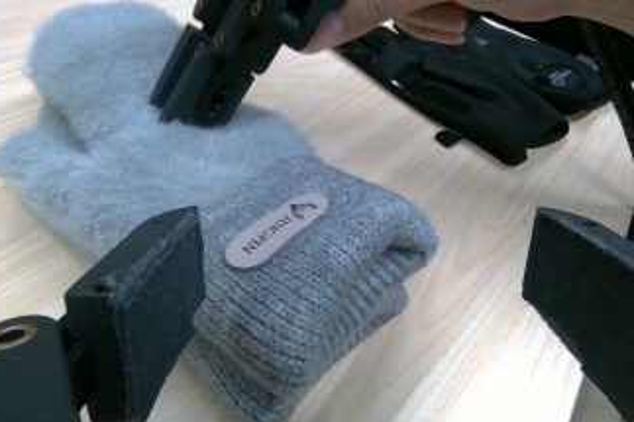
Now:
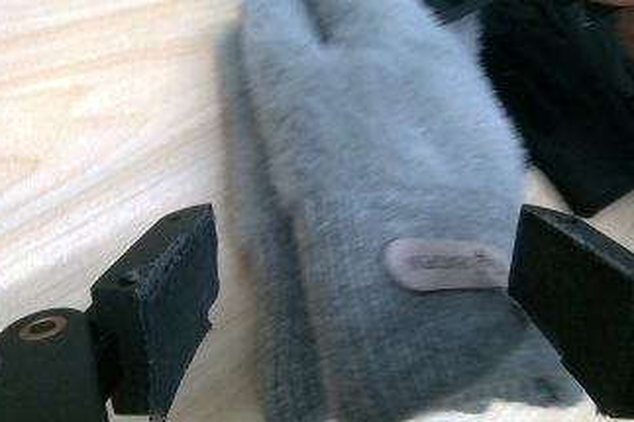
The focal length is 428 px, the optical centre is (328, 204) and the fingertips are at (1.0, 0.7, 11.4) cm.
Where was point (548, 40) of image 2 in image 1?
[452, 58]
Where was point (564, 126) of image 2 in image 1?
[478, 106]
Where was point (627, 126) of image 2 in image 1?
[532, 98]
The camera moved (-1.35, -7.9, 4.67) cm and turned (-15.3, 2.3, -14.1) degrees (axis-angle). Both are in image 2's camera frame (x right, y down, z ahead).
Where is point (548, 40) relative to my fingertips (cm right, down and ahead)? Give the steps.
Same point in image 1: (452, 58)
Lens distortion: small
Without the rotation = (452, 58) rotated by (15.3, -2.3, 14.1) degrees = (499, -42)
Disparity in y = -42 - 40 = -82 px
Pixels from centre = -42 - 204 = -246 px
Depth = (focal length * move down - pixels from centre * move ahead) / disparity = (428 * (-7.9) - (-246) * 4.67) / (-82) = (-3381.2 - (-1148.82)) / (-82) = -2232.38 / (-82) = 27.2 cm
Right of the camera: about 14.2 cm
Down from the camera: about -10.5 cm
From the fingertips = (right, down, depth) - fingertips = (14.2, -10.5, 27.2) - (1.0, 0.7, 11.4) = (13.2, -11.2, 15.8) cm
Between the fingers? no
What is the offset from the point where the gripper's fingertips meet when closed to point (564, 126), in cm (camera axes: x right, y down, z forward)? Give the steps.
Same point in image 1: (478, 106)
Lens distortion: small
Without the rotation = (478, 106) rotated by (15.3, -2.3, 14.1) degrees = (507, 21)
Disparity in y = 21 - 126 = -105 px
Pixels from centre = 21 - 204 = -183 px
Depth = (focal length * move down - pixels from centre * move ahead) / disparity = (428 * (-7.9) - (-183) * 4.67) / (-105) = (-3381.2 - (-854.61)) / (-105) = -2526.59 / (-105) = 24.1 cm
Right of the camera: about 13.5 cm
Down from the camera: about -4.4 cm
From the fingertips = (right, down, depth) - fingertips = (13.5, -4.4, 24.1) - (1.0, 0.7, 11.4) = (12.5, -5.1, 12.7) cm
Between the fingers? no
